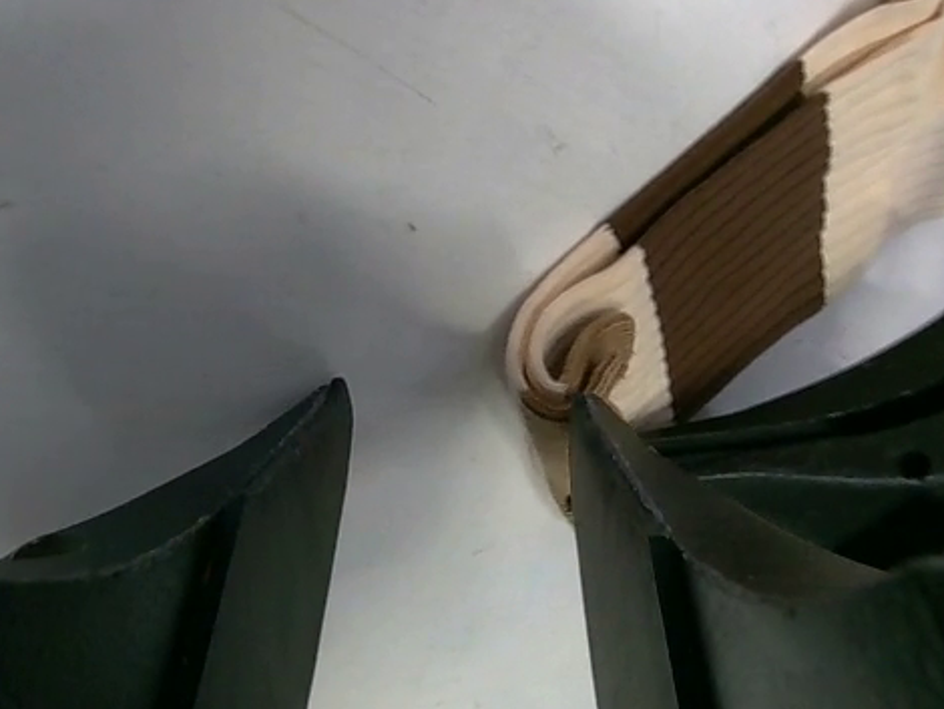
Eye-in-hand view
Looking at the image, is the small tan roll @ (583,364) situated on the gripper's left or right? Right, that's it.
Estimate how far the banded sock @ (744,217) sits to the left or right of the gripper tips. Roughly 6.9 cm right for the banded sock @ (744,217).
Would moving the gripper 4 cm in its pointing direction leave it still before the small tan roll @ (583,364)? no
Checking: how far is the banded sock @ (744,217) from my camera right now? Depth: 19.6 cm.
